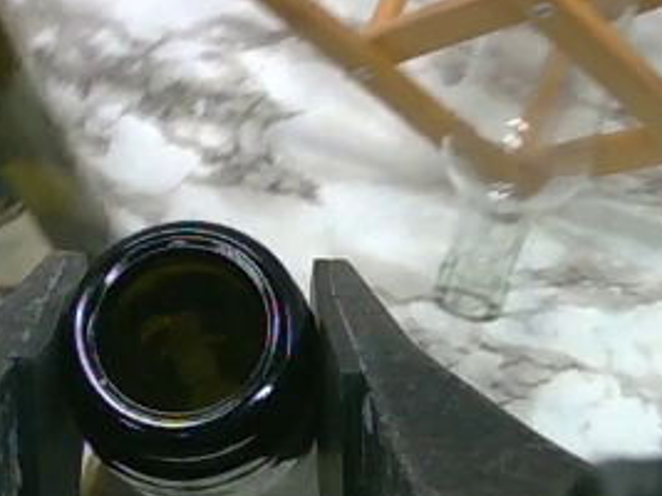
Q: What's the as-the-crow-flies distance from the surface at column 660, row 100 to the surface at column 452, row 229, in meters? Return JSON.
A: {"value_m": 0.142}
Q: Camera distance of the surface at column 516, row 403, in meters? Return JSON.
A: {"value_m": 0.508}
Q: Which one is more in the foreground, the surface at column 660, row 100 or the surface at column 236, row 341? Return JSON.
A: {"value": "surface at column 236, row 341"}
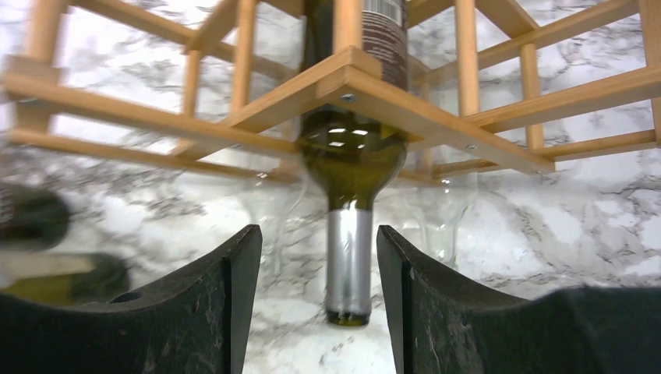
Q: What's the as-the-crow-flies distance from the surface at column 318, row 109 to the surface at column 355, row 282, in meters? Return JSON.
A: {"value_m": 0.105}
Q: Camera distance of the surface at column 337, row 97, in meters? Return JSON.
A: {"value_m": 0.146}
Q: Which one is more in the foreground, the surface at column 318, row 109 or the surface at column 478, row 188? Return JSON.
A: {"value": "surface at column 318, row 109"}
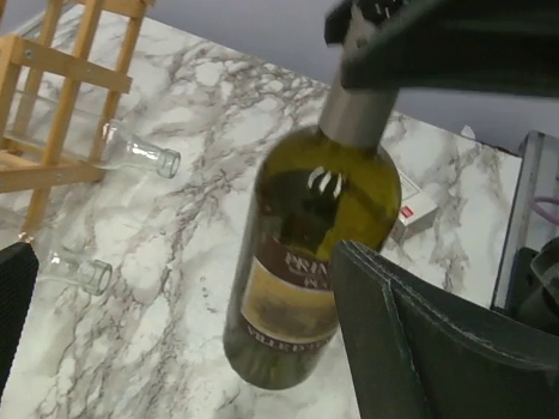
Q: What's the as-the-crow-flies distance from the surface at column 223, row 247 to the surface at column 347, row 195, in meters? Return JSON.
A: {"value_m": 0.344}
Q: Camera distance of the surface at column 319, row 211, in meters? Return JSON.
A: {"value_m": 0.240}
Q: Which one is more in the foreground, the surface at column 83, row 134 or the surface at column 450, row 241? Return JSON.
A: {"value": "surface at column 83, row 134"}
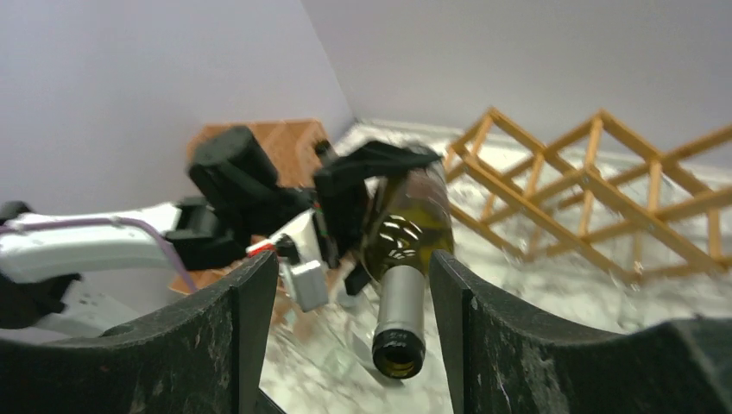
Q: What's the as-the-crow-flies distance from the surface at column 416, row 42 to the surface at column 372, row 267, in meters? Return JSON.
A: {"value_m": 0.712}
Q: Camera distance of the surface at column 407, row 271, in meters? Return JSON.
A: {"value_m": 0.249}
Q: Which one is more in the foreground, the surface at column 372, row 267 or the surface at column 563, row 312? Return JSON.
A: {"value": "surface at column 372, row 267"}
